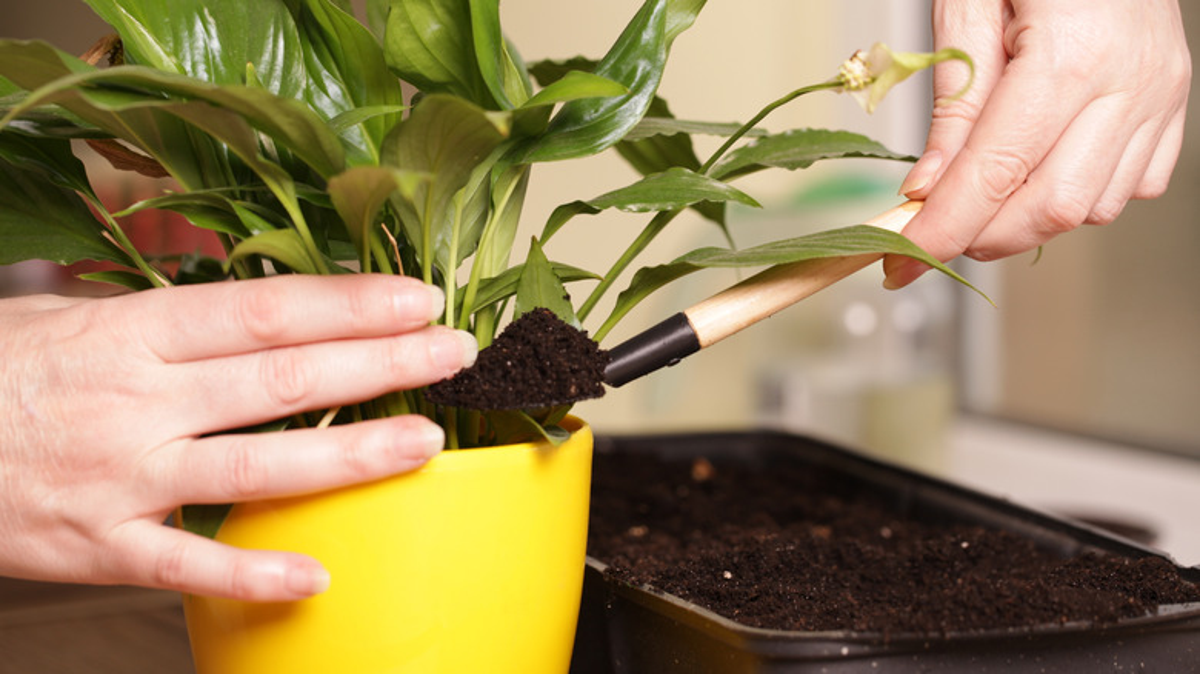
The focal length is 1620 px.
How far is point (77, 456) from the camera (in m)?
0.419
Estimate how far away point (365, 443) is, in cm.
41.3
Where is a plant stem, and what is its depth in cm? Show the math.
Position in the image: (762, 117)
Edge pixels: (700, 166), (840, 80)
Apparent span = √((840 − 700)² + (166 − 80)²) = 164 px
True span ≈ 4.9 cm
Depth = focal length × true span ÷ apparent span = 1620 × 4.9 ÷ 164 = 48.4 cm
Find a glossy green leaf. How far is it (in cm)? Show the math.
Position in the image: (777, 256)
Edge pixels: (617, 299), (950, 268)
Apparent span = √((950 − 617)² + (299 − 268)²) = 334 px
True span ≈ 9.2 cm
Depth = focal length × true span ÷ apparent span = 1620 × 9.2 ÷ 334 = 44.6 cm
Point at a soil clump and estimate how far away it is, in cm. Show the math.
Position in the image: (528, 368)
Edge pixels: (426, 394), (605, 351)
Apparent span = √((605 − 426)² + (394 − 351)²) = 184 px
True span ≈ 4.9 cm
Depth = focal length × true span ÷ apparent span = 1620 × 4.9 ÷ 184 = 43.1 cm
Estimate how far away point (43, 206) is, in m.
0.488
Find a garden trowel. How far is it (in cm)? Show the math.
Position in the image: (677, 331)
Edge pixels: (433, 400), (917, 206)
Apparent span = √((917 − 433)² + (400 − 206)²) = 521 px
True span ≈ 15.4 cm
Depth = focal length × true span ÷ apparent span = 1620 × 15.4 ÷ 521 = 47.9 cm
